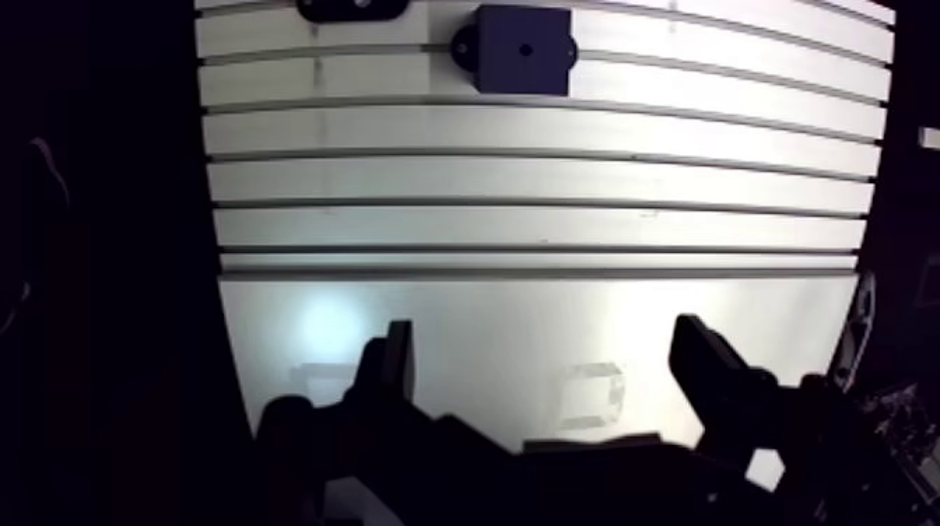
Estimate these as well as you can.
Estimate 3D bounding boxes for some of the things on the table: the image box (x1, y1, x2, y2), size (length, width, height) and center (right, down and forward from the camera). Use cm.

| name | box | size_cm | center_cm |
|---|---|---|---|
| black plastic part | [450, 4, 578, 97] | [9.7, 7.2, 7.3] | [3.6, -18.6, 44.1] |

